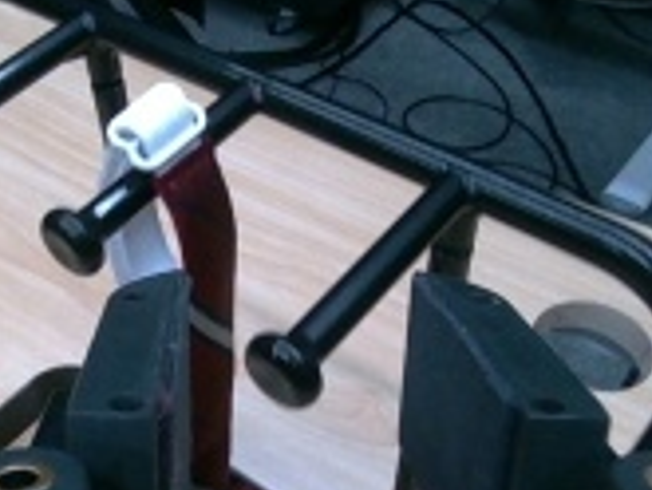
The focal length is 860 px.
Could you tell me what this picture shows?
It shows a close view past two dark gripper fingers of a black rack with round-ended pegs, one of which holds a white plastic piece and a dark red strap, above a light wooden surface.
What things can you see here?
There is a black metal rack with pegs, a white plastic piece, a dark red strap, dark gripper fingers, a wooden surface and some black cables.
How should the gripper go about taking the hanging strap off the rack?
Grip the white plastic piece at the top and slide it gently along the peg and past its rounded end, keeping the strap from snagging.
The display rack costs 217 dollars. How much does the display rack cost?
The display rack costs 217 dollars.
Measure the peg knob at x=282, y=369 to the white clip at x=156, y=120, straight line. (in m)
0.050 m.
